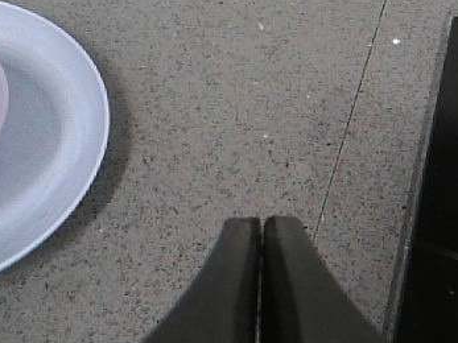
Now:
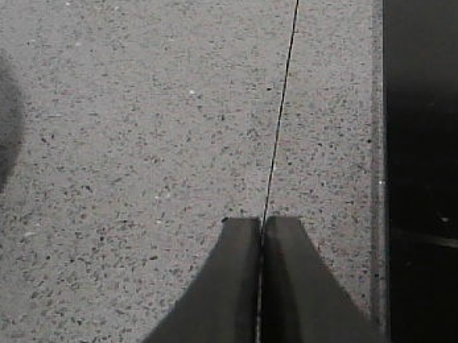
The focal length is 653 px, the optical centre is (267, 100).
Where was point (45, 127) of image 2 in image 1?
[147, 149]
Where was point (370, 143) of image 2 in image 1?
[404, 209]
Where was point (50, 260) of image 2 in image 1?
[141, 266]
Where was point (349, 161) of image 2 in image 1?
[383, 223]
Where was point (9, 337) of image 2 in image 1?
[107, 323]
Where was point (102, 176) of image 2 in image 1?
[186, 201]
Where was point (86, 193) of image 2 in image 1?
[173, 214]
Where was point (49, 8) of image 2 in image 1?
[159, 36]
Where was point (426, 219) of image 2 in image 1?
[437, 288]
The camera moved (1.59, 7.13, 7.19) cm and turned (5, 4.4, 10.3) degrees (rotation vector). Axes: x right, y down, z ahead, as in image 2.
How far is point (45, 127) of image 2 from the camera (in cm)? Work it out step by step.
Match in image 1: (147, 149)
Lens distortion: small
Corrected for the turn = (147, 149) rotated by (-5, -4.4, -10.3) degrees = (109, 234)
Parallax in y = 234 − 127 = 107 px
Pixels from centre = 234 − 100 = 134 px
Depth = (focal length × move down − pixels from centre × move ahead) ÷ parallax = (653 × 7.13 − 134 × 7.19) ÷ 107 = (4655.89 − 963.46) ÷ 107 = 3692.43 ÷ 107 = 34.5 cm
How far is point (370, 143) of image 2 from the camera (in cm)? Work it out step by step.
Match in image 1: (404, 209)
Lens distortion: small
Corrected for the turn = (404, 209) rotated by (-5, -4.4, -10.3) degrees = (377, 244)
Parallax in y = 244 − 143 = 101 px
Pixels from centre = 244 − 100 = 144 px
Depth = (focal length × move down − pixels from centre × move ahead) ÷ parallax = (653 × 7.13 − 144 × 7.19) ÷ 101 = (4655.89 − 1035.36) ÷ 101 = 3620.53 ÷ 101 = 35.8 cm
